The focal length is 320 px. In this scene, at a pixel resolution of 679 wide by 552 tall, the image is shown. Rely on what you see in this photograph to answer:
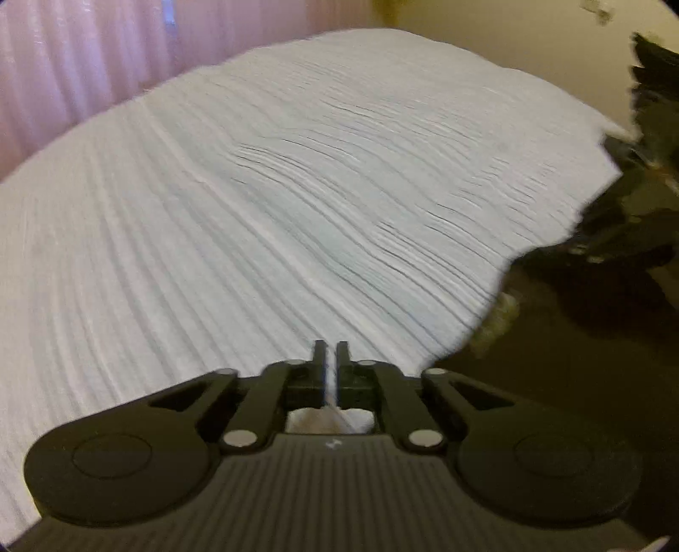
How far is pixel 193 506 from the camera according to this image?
0.131 ft

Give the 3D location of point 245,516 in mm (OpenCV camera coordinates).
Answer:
(-16, 39, 40)

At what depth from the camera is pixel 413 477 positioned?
5.1 cm

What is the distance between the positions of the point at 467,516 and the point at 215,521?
0.042 meters

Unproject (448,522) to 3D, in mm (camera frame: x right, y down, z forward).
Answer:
(18, 39, 39)

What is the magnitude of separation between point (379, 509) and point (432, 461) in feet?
0.055

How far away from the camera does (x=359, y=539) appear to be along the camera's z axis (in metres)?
0.037

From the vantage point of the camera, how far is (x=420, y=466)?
0.054 metres

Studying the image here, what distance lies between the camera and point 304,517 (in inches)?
1.63

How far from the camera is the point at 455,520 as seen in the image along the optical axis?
0.127 ft

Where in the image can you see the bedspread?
[276,212]

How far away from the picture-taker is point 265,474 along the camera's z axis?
5.1 centimetres

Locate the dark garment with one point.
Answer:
[615,264]

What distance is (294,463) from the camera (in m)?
0.055

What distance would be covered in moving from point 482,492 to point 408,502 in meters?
0.014
